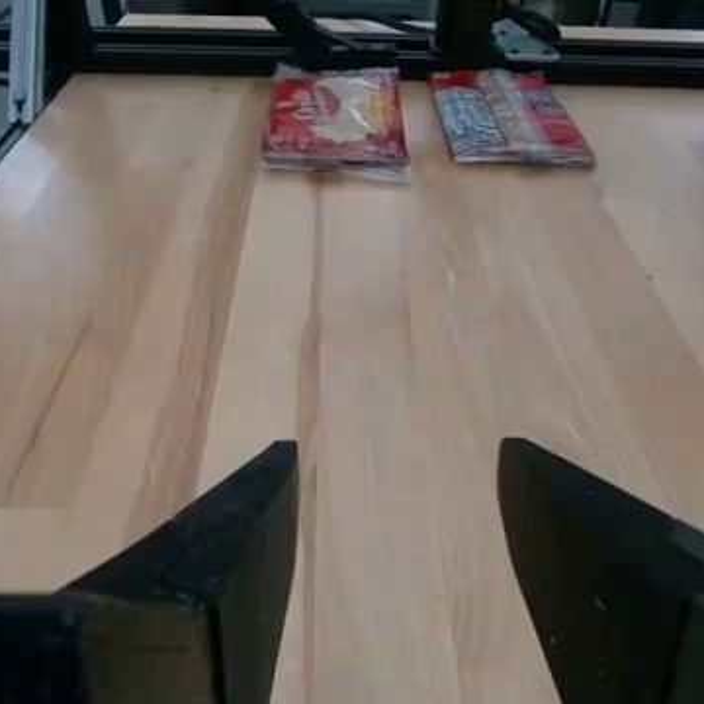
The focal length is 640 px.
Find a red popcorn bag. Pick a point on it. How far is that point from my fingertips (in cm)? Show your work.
Where the fingertips would meet: at (399, 464), depth ≈ 10.9 cm
Red popcorn bag: at (335, 116), depth ≈ 47.6 cm
Ahead = object depth − fingertip depth = 47.6 − 10.9 = 36.7 cm
Right of the fingertips ≈ -1.2 cm
Down from the fingertips ≈ -19.8 cm
Straight-line distance = √(ahead² + right² + down²) = √(36.7² + (-1.2)² + (-19.8)²) = 41.7 cm
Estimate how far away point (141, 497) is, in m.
0.24
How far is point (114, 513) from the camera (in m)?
0.24
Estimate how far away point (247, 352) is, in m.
0.31
